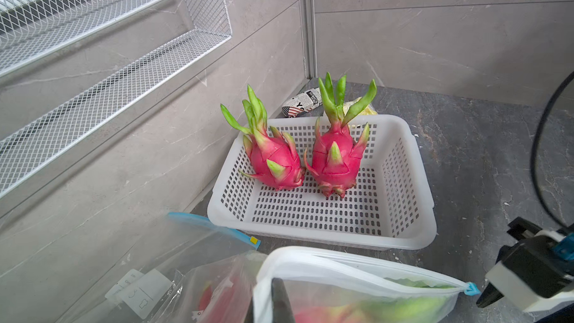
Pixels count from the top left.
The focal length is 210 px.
### The white basket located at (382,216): how far in front of the fingers, along the direction the hand points? Round it.
26 cm or so.

### how far is the hand from the fruit located at (273,155) at the finger tips
Round it.
Approximately 34 cm.

### How far to the side of the end effector does the white basket lie? Round it.
It's 22 cm to the right.

